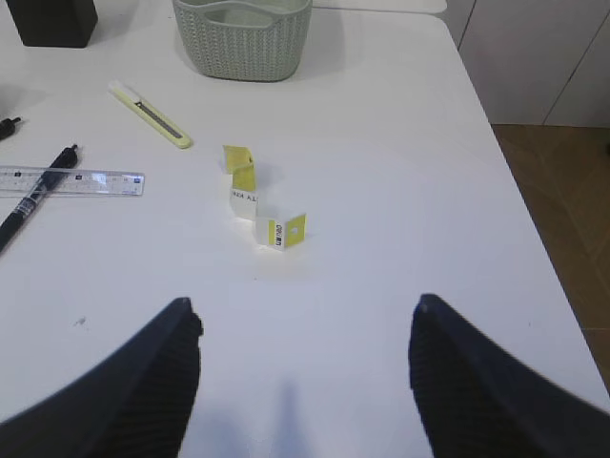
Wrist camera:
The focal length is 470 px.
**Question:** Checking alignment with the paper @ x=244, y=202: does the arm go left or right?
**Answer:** Left.

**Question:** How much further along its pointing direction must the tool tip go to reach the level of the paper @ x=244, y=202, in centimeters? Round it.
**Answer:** 28 centimeters.

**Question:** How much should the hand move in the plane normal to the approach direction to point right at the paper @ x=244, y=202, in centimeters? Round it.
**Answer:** Left: 5 centimeters and down: 9 centimeters.

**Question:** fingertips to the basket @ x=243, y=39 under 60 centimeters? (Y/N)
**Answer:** Y.

